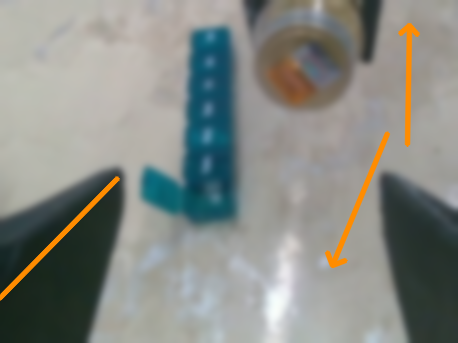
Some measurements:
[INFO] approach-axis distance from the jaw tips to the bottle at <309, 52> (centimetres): 5.1
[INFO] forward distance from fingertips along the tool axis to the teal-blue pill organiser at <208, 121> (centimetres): 17.3
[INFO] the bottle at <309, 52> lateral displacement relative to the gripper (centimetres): right 2.1
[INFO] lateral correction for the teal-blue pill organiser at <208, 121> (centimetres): left 4.8
